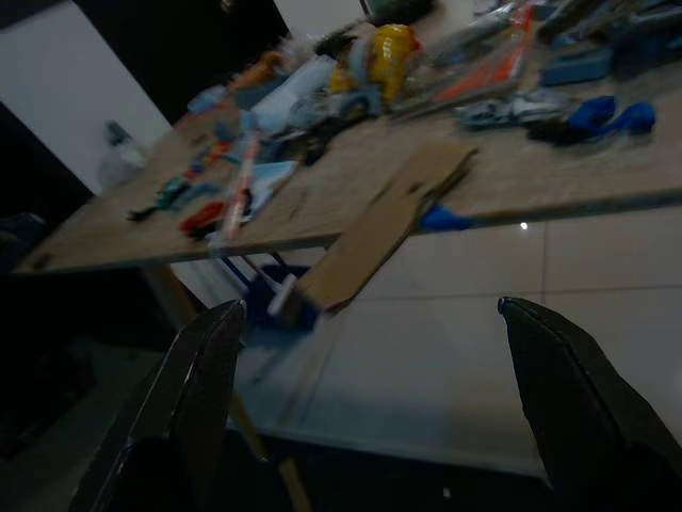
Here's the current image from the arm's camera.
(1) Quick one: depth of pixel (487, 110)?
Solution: 32.3 centimeters or so.
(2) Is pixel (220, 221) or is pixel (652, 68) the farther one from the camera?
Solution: My answer is pixel (220, 221).
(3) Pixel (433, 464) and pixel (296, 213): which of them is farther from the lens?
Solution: That's pixel (433, 464).
